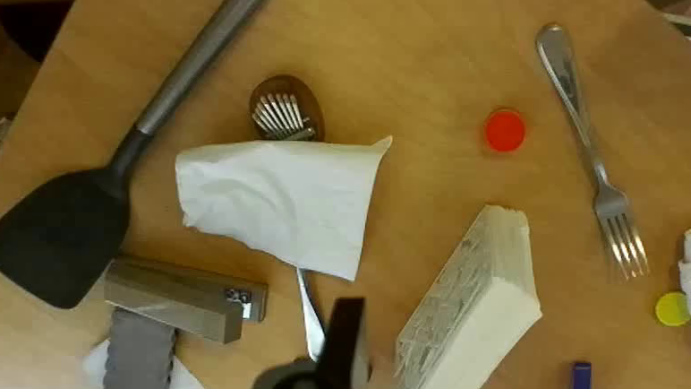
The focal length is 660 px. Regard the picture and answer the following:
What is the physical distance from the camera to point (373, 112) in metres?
0.538

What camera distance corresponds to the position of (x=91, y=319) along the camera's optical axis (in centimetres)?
65.4

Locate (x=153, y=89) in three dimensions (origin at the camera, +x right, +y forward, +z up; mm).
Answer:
(-155, 568, 85)

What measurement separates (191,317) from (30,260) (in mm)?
146

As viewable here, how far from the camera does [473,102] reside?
52.0 centimetres

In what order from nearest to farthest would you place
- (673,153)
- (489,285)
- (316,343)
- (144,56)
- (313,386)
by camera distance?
(313,386) < (489,285) < (673,153) < (144,56) < (316,343)

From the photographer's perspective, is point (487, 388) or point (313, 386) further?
point (487, 388)

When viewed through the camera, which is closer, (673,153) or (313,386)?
(313,386)

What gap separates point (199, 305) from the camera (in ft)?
1.852

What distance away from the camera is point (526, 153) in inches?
20.58

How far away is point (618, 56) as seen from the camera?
48.7cm

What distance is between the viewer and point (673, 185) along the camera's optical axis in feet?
1.658

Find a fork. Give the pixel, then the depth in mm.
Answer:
(593, 154), 506 mm

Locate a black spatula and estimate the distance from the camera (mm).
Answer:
(61, 234), 591 mm

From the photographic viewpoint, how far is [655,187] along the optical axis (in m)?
0.509

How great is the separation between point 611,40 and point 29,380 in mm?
634

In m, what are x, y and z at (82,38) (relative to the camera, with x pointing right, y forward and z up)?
(-0.208, 0.567, 0.124)

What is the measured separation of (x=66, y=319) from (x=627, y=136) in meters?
0.539

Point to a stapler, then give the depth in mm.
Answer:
(186, 297), 574 mm

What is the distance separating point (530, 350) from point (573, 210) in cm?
13.9
